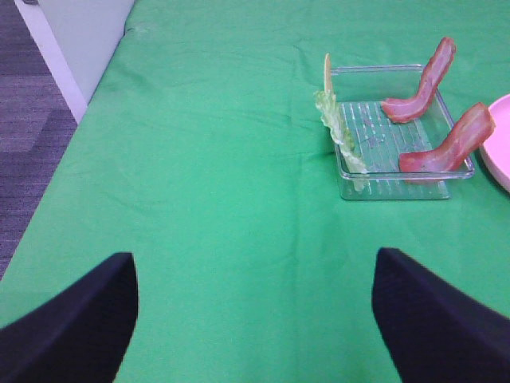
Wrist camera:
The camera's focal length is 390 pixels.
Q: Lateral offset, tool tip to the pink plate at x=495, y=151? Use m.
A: Close to 0.283 metres right.
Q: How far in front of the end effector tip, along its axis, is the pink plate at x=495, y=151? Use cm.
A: 33.1 centimetres forward.
